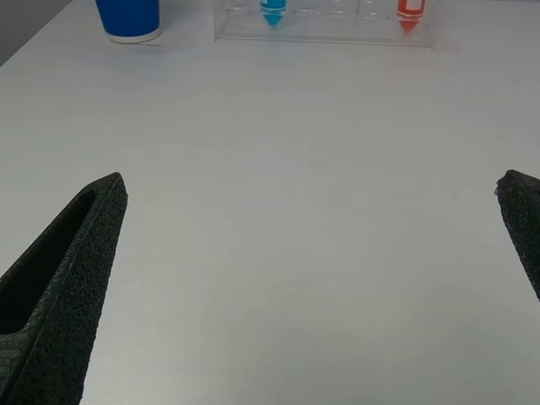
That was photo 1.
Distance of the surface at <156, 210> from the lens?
12.4 in

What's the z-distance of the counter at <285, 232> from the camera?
11.9 in

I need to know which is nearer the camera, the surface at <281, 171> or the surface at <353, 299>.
The surface at <353, 299>

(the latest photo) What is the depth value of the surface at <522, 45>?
20.8 in

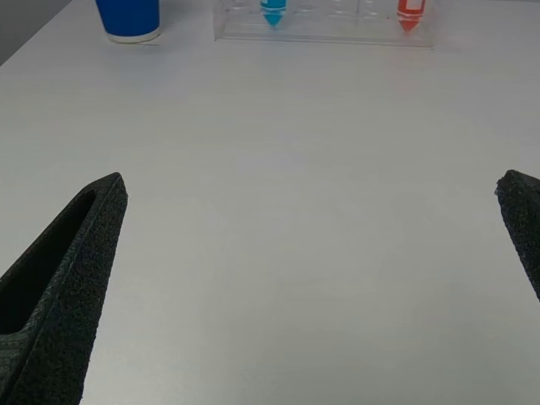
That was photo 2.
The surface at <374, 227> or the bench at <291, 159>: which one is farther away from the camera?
The bench at <291, 159>

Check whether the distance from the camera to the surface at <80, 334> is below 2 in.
No

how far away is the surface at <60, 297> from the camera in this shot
3.2 in

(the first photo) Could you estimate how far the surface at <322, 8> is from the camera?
21.5 in

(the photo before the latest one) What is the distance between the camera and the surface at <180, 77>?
17.8 in

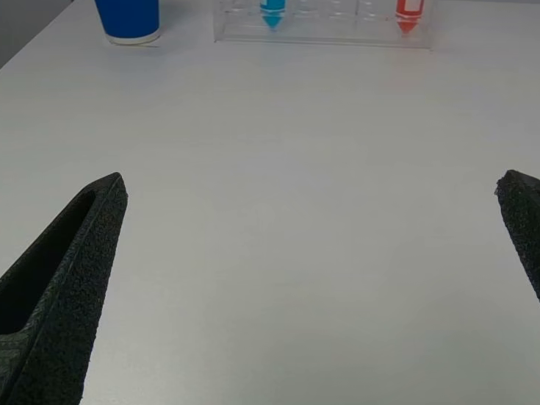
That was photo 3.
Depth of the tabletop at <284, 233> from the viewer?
11.9 in

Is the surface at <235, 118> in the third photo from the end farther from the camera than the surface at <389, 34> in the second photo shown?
No

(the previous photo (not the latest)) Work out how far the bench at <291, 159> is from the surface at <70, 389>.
11.2 in

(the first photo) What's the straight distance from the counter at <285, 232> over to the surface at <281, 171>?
2.4 in

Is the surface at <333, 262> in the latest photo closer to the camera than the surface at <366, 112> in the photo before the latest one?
Yes

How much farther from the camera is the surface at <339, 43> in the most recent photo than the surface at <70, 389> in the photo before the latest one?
17.3 in

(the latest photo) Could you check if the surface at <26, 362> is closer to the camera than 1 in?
No

